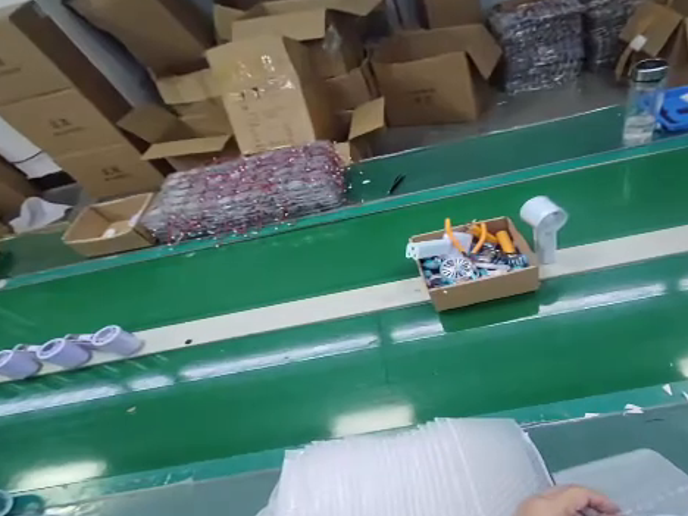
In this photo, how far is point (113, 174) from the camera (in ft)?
10.961

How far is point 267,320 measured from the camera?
3.017 feet

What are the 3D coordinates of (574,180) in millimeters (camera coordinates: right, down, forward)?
(584, -262, 1174)

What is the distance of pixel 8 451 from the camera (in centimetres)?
97.5

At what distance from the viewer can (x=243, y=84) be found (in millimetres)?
2355

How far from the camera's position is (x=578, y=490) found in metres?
0.303

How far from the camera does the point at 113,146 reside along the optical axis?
317.0cm

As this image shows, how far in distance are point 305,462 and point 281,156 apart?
101.2cm

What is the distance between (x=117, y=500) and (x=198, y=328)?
0.409 m

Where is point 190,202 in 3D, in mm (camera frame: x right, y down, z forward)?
(-344, -155, 1253)

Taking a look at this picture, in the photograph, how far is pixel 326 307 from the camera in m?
0.925

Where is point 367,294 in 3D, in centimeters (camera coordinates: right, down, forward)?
(4.8, 9.6, 93.5)

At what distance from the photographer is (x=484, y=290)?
74.9 cm

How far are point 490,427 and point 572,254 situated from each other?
474mm

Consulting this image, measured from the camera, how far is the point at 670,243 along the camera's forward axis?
768 mm
